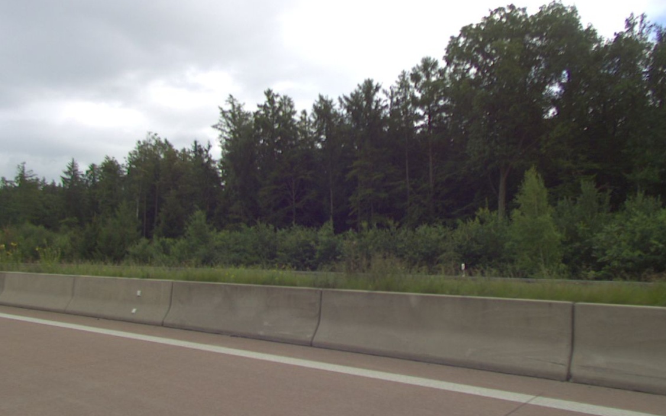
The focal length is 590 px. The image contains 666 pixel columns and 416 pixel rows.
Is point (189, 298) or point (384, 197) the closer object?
point (189, 298)

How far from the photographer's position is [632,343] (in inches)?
240

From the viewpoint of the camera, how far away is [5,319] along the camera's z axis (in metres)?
11.8

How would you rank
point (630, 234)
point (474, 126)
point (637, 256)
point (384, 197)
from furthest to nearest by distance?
point (384, 197) > point (474, 126) > point (630, 234) > point (637, 256)

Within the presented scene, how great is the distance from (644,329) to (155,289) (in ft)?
26.6

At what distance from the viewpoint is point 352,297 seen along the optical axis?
27.0 feet

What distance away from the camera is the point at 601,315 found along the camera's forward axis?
628 centimetres

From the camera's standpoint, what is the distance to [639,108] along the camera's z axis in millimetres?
57998

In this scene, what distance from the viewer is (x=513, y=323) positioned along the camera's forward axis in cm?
686

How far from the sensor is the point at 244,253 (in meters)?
61.6

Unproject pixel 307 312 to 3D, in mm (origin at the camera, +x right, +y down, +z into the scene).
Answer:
(-385, 1507, 8673)

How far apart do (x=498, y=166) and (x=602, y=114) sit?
11.0 m

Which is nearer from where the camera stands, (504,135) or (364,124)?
(504,135)

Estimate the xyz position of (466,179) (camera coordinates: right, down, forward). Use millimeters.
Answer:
(16660, -3427, 75032)

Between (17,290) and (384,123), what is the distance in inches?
2662

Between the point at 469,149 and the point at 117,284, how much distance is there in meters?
57.7

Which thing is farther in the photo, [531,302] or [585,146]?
[585,146]

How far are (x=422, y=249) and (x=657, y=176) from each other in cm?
2349

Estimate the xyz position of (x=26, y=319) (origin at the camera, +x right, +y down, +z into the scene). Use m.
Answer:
(-6.30, 2.24, 11.75)

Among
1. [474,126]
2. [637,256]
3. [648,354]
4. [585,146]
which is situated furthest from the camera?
[474,126]

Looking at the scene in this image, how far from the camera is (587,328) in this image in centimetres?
637

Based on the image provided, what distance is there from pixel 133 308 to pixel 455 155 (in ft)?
225

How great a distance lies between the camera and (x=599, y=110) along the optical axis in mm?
62187
